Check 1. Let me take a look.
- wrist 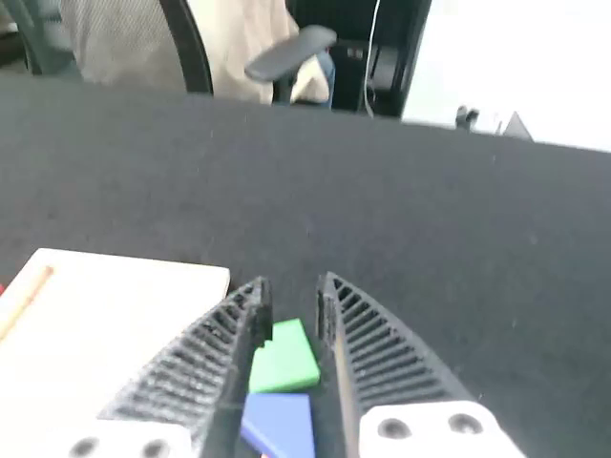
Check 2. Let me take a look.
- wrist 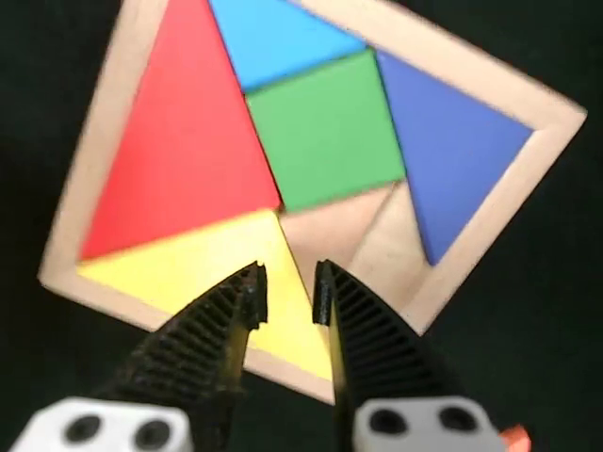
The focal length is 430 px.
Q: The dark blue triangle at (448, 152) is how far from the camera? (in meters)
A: 0.121 m
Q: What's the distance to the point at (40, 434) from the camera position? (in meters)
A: 0.070 m
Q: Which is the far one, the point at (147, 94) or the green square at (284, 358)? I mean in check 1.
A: The point at (147, 94)
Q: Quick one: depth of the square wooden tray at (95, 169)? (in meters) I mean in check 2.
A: 0.125 m
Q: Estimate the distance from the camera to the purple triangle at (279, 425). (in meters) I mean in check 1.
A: 0.190 m
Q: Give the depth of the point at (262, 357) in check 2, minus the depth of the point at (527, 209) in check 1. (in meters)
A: -0.181 m
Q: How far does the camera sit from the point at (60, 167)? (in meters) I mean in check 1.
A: 0.331 m
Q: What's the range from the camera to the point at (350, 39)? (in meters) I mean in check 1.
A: 1.196 m
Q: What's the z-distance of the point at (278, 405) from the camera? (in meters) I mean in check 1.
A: 0.197 m
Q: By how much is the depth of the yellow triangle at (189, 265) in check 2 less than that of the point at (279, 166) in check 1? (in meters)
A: 0.213 m
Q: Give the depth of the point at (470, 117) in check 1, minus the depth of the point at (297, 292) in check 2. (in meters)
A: 1.062 m
